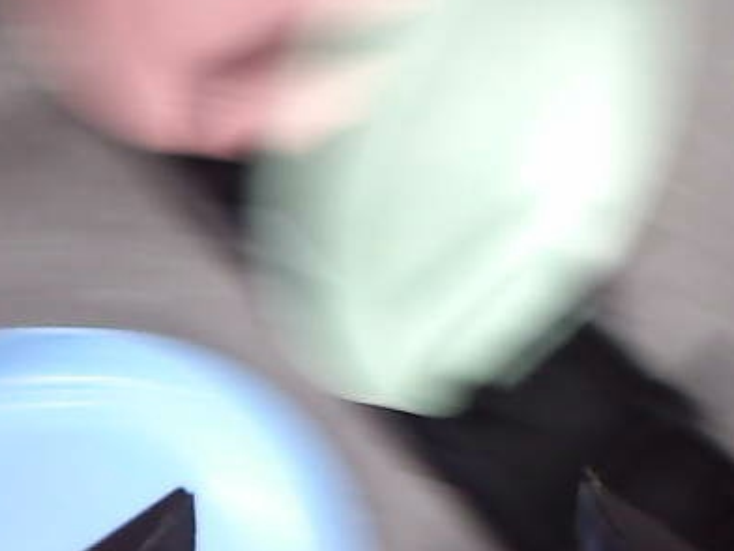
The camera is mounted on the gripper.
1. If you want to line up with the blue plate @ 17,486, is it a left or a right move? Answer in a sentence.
To bring the tool in line with the blue plate @ 17,486, nudge it left.
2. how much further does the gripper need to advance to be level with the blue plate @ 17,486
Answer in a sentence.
The gripper's remaining advance to be level with the blue plate @ 17,486 is 14.6 centimetres.
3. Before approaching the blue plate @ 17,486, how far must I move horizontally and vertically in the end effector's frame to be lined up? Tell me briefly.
Move the gripper 12.7 centimetres left and 8.9 centimetres down.
